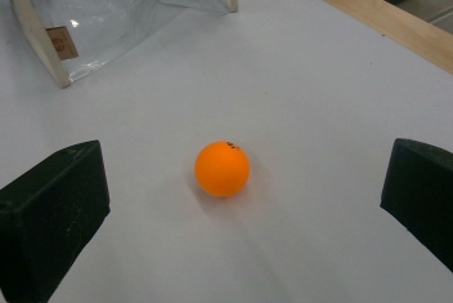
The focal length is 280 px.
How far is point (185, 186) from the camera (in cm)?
22.0
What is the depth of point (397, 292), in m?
0.173
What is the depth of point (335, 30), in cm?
32.7
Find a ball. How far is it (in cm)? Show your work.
Location: (221, 169)
Opposite edges: (194, 169), (250, 169)
Apparent size = 250 − 194 = 56 px
Physical size ≈ 3.9 cm
Depth = focal length × physical size / apparent size = 280 × 3.9 / 56 = 19.5 cm
